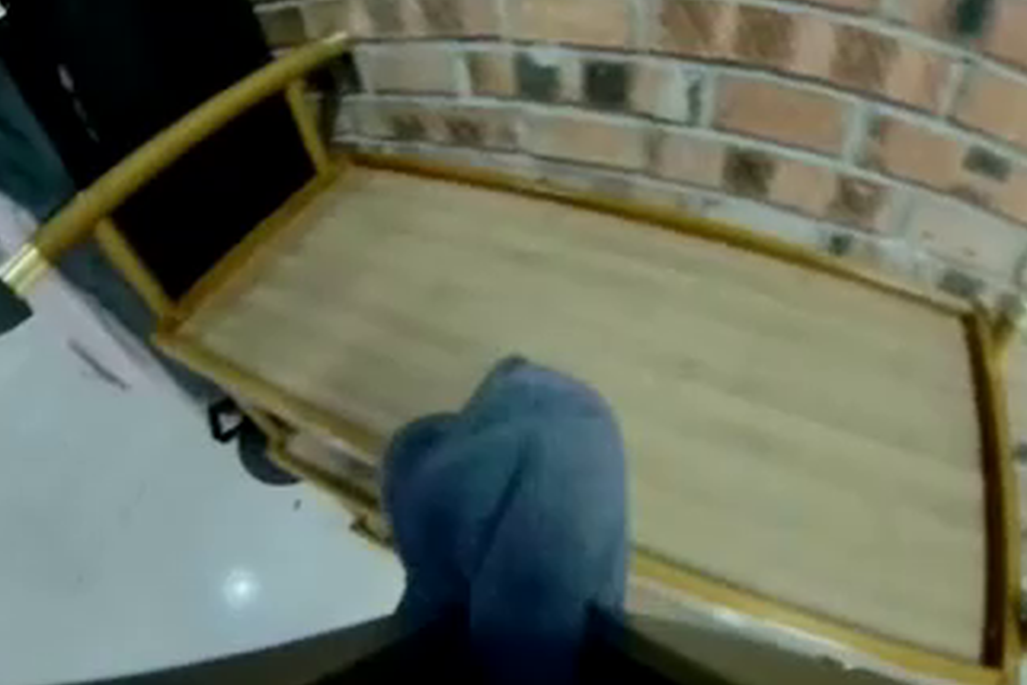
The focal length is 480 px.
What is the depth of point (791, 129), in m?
0.34
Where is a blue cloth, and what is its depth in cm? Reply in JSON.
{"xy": [503, 497], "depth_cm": 10.5}
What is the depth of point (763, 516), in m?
0.25
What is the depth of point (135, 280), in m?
0.34
